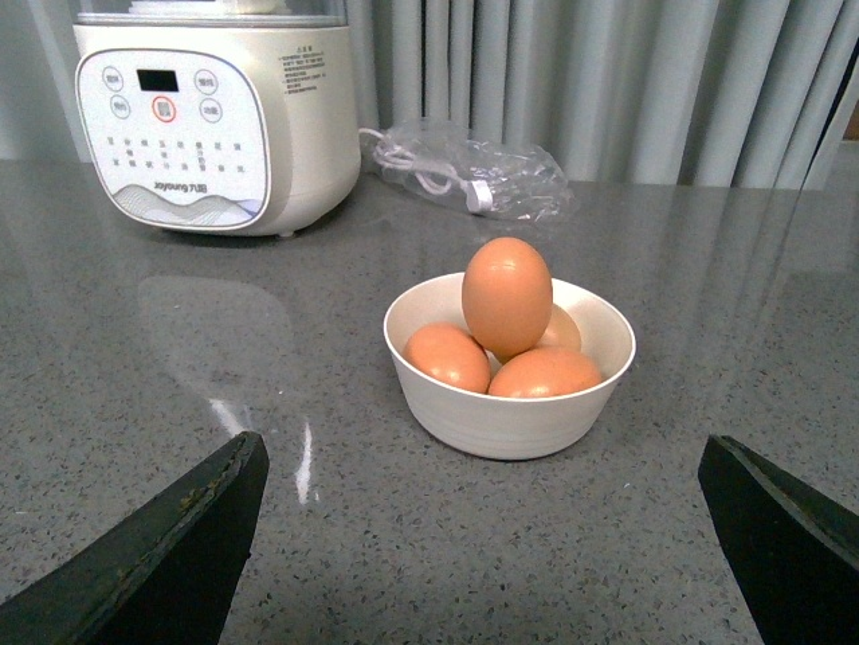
**Question:** How much reach is still needed along the approach axis to get level with the egg at (506,296)? Answer in centimetres. Roughly is fine. Leave out the unit.
**Answer:** 13

**Question:** Please tell me the depth of the white bowl at (471,421) as seen from the camera. Answer in centimetres. Roughly is fine. Leave out the unit.
**Answer:** 22

**Question:** Does reaching the egg at (506,296) mean moving the hand left or right?
**Answer:** right

